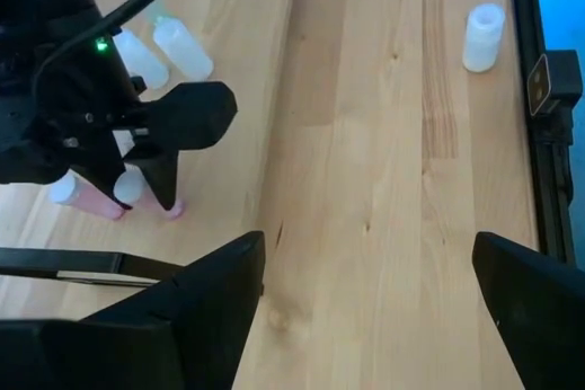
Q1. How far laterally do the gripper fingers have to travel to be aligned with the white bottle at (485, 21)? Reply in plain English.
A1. The lateral shift required before the jaws line up with the white bottle at (485, 21) is 4.9 inches right.

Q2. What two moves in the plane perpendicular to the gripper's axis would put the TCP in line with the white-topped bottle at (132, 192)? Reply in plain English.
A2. To center the white-topped bottle at (132, 192) on the tool axis, the gripper moves 6.8 inches left and 1.8 inches down.

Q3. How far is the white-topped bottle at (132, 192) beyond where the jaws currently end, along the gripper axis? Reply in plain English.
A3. The fingertips would come level with the white-topped bottle at (132, 192) after a forward move of 6.9 inches.

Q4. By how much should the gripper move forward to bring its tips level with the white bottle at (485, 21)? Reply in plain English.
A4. In the gripper's forward direction, the gap from the tips to the white bottle at (485, 21) measures 10.5 inches.

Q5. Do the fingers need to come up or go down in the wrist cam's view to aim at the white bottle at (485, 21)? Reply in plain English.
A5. Judging by the wrist camera, the tool tip reaches alignment with the white bottle at (485, 21) by moving up.

